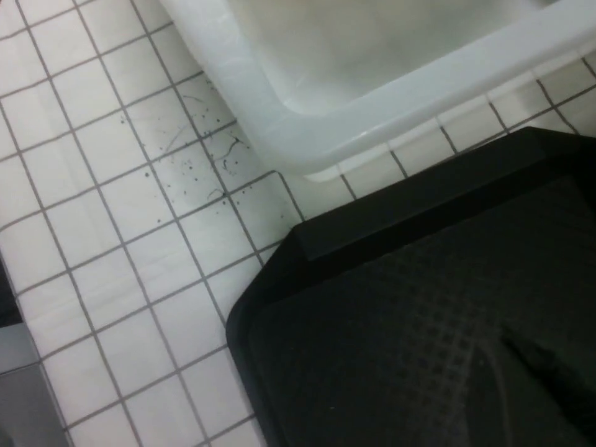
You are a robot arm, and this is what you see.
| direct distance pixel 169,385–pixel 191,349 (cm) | 2.6 |
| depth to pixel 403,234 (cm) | 37.6 |
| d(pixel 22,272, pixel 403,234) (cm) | 26.2 |
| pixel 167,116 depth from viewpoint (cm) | 41.9 |
